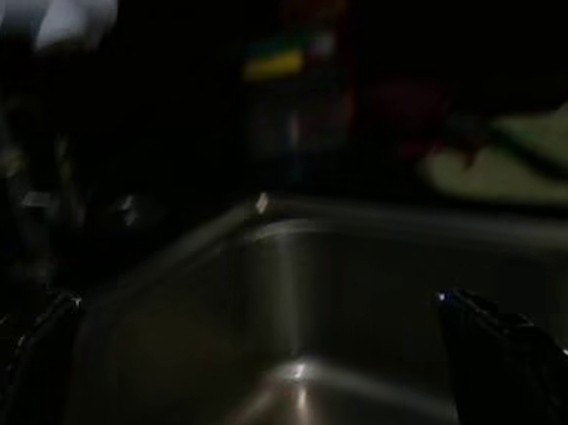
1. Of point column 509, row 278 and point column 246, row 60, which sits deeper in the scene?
point column 246, row 60
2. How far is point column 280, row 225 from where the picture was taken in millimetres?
618
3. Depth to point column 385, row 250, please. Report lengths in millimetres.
579
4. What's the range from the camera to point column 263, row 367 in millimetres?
624
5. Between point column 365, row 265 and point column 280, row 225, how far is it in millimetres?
93
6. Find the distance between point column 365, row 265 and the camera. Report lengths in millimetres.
592
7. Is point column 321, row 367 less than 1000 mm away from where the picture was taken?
yes
